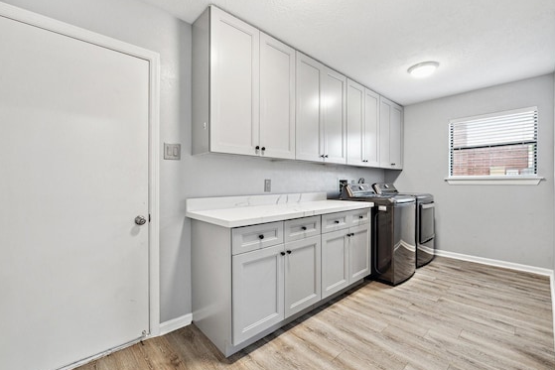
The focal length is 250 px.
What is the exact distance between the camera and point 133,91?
66.3 inches

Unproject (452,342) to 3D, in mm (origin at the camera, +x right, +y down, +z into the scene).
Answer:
(1234, 1121, 1873)

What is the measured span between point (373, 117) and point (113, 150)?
10.8 ft

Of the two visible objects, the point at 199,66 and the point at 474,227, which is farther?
the point at 474,227

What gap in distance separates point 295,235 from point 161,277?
1063mm

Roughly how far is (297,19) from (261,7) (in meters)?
0.32

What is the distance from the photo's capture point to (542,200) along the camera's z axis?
3.28 metres

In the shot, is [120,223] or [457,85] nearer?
[120,223]

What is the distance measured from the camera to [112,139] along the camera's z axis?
1.60 m

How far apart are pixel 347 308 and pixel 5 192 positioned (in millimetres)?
2567

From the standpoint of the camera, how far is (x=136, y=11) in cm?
173

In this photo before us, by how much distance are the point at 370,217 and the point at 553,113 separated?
2531 mm

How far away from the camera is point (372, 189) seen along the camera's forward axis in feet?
12.4

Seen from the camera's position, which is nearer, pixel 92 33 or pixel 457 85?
pixel 92 33

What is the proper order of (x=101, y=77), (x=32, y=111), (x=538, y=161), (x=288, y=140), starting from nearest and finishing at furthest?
(x=32, y=111) < (x=101, y=77) < (x=288, y=140) < (x=538, y=161)

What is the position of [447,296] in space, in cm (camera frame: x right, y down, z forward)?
(169, 111, 263)

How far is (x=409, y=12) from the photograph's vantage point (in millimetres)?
1987

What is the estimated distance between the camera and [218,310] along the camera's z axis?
169cm

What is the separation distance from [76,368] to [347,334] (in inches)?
70.7

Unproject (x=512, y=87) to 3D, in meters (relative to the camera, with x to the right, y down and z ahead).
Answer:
(3.05, -1.27, 3.44)

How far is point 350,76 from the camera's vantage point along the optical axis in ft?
10.4

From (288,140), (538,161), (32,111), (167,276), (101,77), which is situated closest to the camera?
(32,111)

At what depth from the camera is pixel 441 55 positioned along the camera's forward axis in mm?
2659
